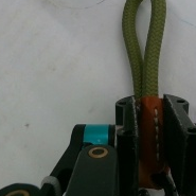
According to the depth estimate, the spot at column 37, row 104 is 5.4 in from the camera.
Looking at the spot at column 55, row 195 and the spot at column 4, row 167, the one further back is the spot at column 4, row 167.
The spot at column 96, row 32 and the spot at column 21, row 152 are 3.1 in apart.
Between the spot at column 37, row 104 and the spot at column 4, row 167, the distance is 1.5 in.
